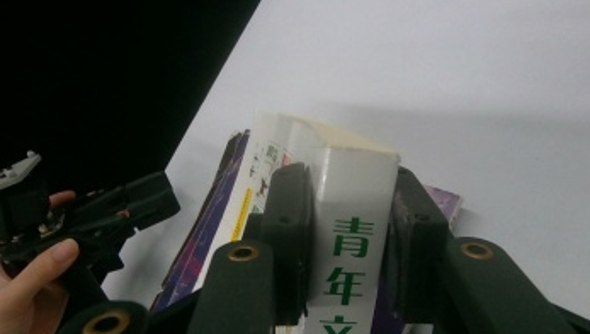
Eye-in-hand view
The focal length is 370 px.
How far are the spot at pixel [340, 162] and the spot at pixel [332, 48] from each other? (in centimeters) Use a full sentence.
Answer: Between the spot at pixel [340, 162] and the spot at pixel [332, 48], the distance is 27.8 centimeters.
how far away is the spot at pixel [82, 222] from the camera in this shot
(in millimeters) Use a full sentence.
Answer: In this image, the depth of the spot at pixel [82, 222] is roughly 336 millimeters.
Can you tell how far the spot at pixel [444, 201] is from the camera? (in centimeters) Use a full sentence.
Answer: From the lens, the spot at pixel [444, 201] is about 19.4 centimeters away.
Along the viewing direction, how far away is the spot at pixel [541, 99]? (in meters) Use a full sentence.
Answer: The spot at pixel [541, 99] is at a depth of 0.198 meters.
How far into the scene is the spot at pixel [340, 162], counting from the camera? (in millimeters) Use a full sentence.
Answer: From where the picture was taken, the spot at pixel [340, 162] is about 82 millimeters away.
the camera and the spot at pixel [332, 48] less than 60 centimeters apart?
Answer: Yes
